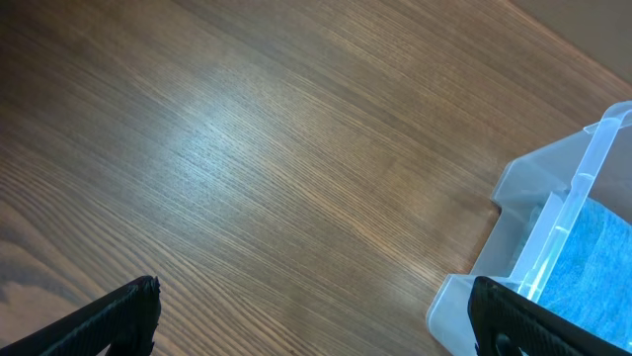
(1) How far left or right of the fingertips is the blue garment at (x=587, y=293) in millimetres?
Solution: 263mm right
(2) What is the projected distance from the fingertips to the blue garment at (x=587, y=293) along the approach direction in millimetres?
Solution: 158mm
(3) Homework: in the wrist camera image, how far above or below the gripper axis is the blue garment at (x=587, y=293) in millimetres?
Solution: 163mm down
